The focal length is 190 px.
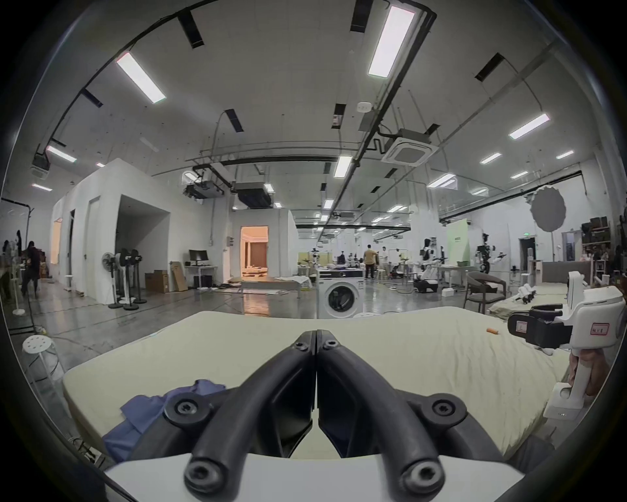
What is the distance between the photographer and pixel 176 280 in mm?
4402

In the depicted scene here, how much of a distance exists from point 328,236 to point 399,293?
469.7 cm

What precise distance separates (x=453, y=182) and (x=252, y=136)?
987.4 cm

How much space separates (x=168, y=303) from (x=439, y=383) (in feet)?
14.893

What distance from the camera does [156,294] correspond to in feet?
12.285

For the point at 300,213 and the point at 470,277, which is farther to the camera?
the point at 300,213

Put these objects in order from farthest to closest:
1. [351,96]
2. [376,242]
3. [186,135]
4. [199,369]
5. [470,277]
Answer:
[376,242] > [186,135] > [351,96] > [470,277] > [199,369]

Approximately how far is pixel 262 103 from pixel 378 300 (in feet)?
20.264

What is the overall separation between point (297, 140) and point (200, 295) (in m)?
6.076

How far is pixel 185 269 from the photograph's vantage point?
517.3 cm

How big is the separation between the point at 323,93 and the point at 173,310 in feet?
20.316

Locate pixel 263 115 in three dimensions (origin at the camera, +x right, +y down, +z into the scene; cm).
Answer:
(-157.4, -417.3, 457.8)

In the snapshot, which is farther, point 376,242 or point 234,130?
point 376,242

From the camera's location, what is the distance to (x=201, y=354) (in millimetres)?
592

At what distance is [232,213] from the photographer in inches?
273.05

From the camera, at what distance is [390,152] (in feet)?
11.411

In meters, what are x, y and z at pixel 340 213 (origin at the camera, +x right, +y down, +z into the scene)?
(1.284, -1.814, 8.736)

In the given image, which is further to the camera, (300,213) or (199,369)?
(300,213)

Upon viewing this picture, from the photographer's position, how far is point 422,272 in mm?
4854

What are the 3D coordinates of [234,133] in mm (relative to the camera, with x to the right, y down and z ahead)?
(-2758, -4116, 5225)

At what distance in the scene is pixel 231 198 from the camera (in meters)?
6.813

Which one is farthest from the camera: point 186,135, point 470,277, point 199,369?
point 186,135

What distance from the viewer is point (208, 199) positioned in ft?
20.904
